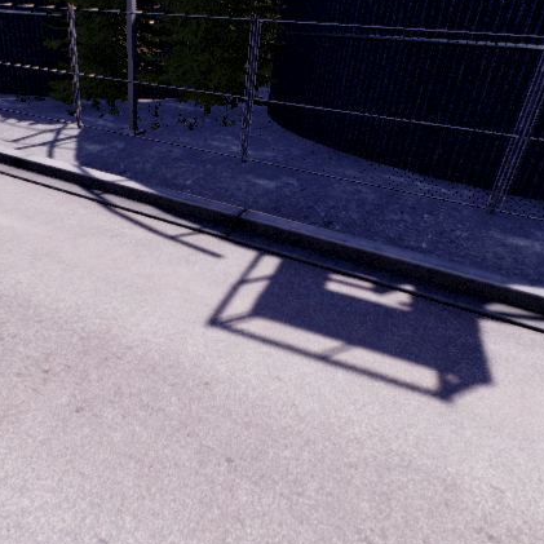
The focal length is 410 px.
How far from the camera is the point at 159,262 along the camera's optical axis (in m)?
5.49

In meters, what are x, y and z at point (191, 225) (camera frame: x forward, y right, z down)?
(6.47, -1.30, -0.76)

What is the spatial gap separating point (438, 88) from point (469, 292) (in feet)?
19.5

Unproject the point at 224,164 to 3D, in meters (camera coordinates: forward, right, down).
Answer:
(9.43, -1.14, -2.53)

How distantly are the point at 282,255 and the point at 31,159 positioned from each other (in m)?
5.63

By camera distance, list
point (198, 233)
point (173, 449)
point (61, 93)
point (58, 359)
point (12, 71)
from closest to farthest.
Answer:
1. point (173, 449)
2. point (58, 359)
3. point (198, 233)
4. point (61, 93)
5. point (12, 71)

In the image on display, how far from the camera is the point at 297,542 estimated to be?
112 inches

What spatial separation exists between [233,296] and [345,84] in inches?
330

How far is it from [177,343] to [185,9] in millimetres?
12557

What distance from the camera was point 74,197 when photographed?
7041 millimetres

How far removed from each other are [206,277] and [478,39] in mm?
7922

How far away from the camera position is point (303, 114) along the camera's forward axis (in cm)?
1271

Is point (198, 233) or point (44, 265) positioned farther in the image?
point (198, 233)

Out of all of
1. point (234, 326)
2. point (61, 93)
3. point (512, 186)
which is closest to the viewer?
point (234, 326)

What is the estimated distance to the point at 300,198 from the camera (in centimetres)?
809

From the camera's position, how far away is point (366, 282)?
579cm

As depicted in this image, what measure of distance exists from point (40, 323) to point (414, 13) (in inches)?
392

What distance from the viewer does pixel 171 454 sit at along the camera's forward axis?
125 inches

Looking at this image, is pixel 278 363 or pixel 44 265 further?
pixel 44 265

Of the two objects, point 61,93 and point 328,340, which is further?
point 61,93

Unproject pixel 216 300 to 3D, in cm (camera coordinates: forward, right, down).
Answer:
(494, -68, 32)

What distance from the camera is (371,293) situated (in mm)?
5554

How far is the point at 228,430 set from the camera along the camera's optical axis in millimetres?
3438
